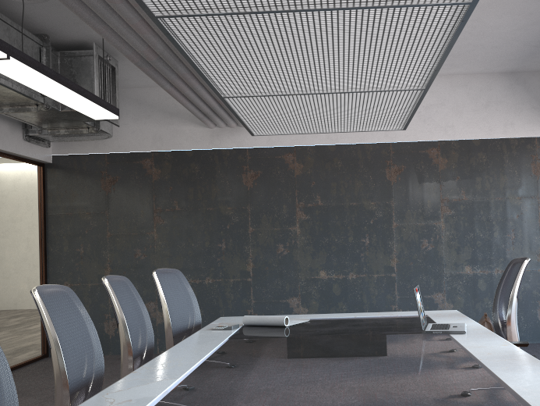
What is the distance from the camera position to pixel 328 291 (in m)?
8.55

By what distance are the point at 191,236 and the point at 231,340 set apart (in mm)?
4624

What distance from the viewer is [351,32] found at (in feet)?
10.7

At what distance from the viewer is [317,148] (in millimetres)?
8656

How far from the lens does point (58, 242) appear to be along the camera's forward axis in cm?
894

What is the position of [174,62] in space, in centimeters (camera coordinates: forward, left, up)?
(566, 76, 112)

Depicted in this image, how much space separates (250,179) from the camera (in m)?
8.73

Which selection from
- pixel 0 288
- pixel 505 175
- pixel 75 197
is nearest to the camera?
pixel 0 288

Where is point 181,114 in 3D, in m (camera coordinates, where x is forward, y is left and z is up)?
(8.86, 1.11, 1.11)

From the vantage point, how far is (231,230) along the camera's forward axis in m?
8.71

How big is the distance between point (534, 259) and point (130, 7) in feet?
19.6

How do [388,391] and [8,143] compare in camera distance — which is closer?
[388,391]

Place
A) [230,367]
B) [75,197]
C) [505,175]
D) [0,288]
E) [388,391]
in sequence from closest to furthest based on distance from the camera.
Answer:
1. [388,391]
2. [230,367]
3. [0,288]
4. [505,175]
5. [75,197]

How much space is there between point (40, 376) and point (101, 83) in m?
3.15

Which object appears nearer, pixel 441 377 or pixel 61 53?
pixel 441 377

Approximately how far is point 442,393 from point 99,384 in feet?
6.07

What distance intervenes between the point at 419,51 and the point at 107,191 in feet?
19.8

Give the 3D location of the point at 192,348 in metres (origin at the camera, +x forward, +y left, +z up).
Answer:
(3.94, 0.44, -0.83)

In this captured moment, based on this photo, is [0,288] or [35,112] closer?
[35,112]

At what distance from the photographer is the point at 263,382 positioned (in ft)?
9.49

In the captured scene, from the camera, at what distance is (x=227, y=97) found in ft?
15.0

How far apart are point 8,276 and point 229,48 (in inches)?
216

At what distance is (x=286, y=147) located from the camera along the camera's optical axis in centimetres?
870
